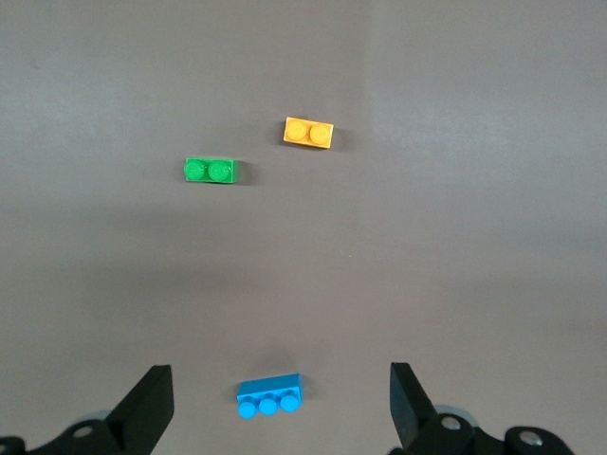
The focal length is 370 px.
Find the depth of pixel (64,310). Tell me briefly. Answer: It's roughly 22.1 inches from the lens.
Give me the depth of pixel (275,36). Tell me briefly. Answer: 19.5 inches, roughly.
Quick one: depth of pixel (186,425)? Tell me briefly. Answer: Maybe 23.5 inches.
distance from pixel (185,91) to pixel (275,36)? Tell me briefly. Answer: roughly 5.7 inches
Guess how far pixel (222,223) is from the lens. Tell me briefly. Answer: Close to 21.2 inches.
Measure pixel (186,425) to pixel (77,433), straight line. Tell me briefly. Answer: Roughly 22.6 inches in a straight line.
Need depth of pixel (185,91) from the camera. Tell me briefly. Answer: Pixel (185,91) sits about 20.0 inches away.
